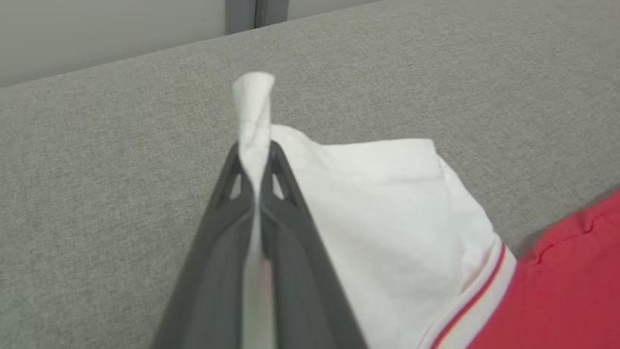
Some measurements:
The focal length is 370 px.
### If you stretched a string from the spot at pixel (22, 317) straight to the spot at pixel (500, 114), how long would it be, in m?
The Euclidean distance from the spot at pixel (22, 317) to the spot at pixel (500, 114) measures 0.295 m.

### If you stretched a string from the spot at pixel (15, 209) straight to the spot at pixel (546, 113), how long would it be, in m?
The Euclidean distance from the spot at pixel (15, 209) to the spot at pixel (546, 113) measures 0.334 m.

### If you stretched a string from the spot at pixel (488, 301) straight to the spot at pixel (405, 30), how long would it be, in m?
The Euclidean distance from the spot at pixel (488, 301) to the spot at pixel (405, 30) measures 0.211 m.

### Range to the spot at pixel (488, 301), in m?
The z-distance from the camera to the spot at pixel (488, 301) is 0.188 m.

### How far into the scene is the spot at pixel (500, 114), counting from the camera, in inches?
The camera is separated from the spot at pixel (500, 114) by 10.1 in.

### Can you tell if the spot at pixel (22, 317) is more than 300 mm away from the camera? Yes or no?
no

